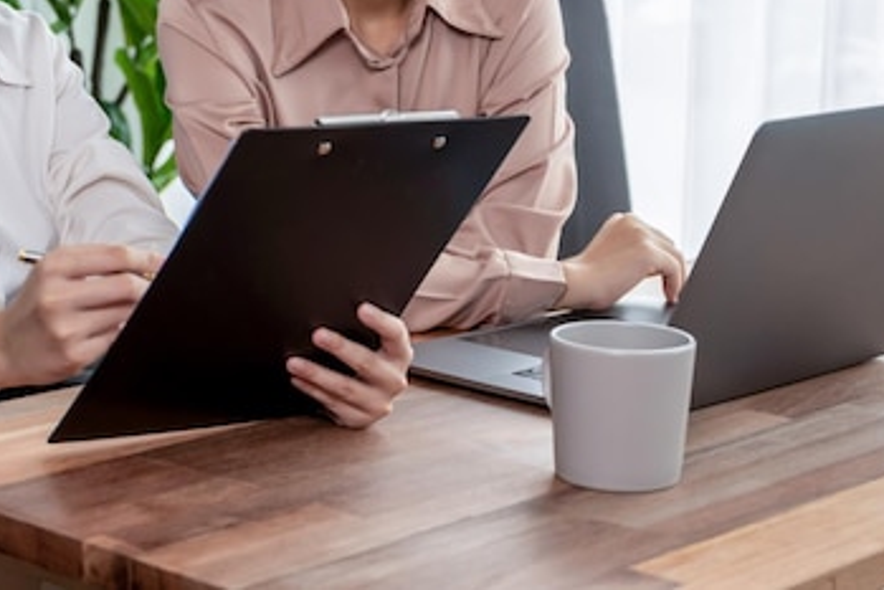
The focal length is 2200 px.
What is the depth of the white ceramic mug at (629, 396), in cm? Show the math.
Endpoints: (618, 321), (618, 492)
Actual span ≈ 10.7 cm
Span in pixels = 492 - 321 = 171 px
Distance = focal length · actual span / span in pixels = 2200 · 10.7 / 171 = 137.7 cm
